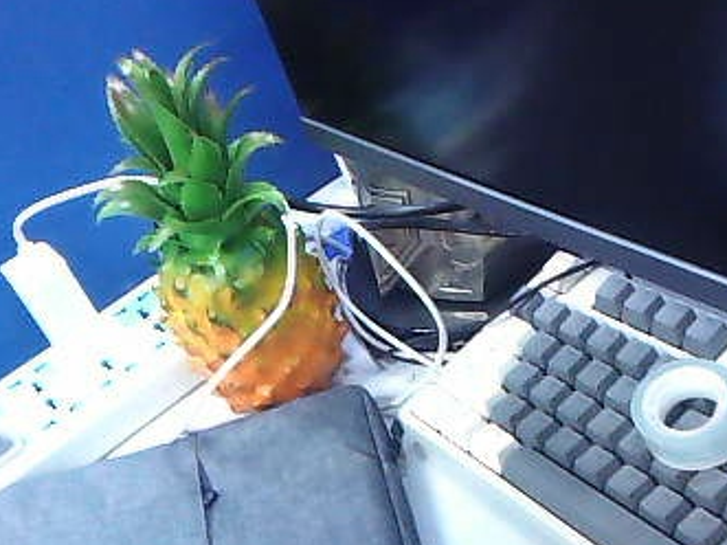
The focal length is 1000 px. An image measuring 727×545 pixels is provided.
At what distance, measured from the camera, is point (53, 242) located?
2.240 ft

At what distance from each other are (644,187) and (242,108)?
0.456m

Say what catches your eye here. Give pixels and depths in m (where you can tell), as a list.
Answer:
- toy pineapple (229, 271): 0.534 m
- tape ring (697, 412)

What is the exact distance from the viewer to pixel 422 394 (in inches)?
21.03

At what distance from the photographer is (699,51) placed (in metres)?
0.277

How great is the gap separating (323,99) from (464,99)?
0.106 meters

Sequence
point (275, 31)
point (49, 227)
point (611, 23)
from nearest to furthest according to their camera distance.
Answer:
point (611, 23), point (275, 31), point (49, 227)

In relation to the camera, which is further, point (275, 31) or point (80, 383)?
point (80, 383)

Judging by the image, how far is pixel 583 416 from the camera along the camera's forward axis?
473 millimetres

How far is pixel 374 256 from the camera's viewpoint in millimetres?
585

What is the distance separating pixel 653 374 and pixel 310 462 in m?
0.186

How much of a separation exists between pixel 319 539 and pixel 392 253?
6.82 inches

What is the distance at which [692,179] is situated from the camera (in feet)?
1.021

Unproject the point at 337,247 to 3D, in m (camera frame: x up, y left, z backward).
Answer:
(0.015, 0.015, -0.579)

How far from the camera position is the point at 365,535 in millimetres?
484

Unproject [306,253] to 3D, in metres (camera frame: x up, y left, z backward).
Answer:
(0.010, 0.032, -0.556)

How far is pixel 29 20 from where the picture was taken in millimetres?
629

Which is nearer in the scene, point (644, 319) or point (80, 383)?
point (644, 319)
